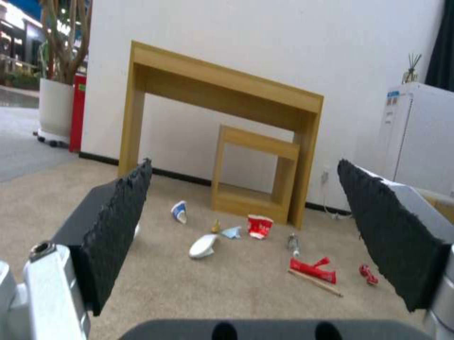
How far from the camera would you say the red wrapper near 260,225 is?
a: 5.4 meters
b: 1.4 meters
c: 2.7 meters
Answer: b: 1.4 meters
Would you say the red wrapper near 260,225 is wider than 0.22 meters?
a: Yes
b: No
Answer: b: No
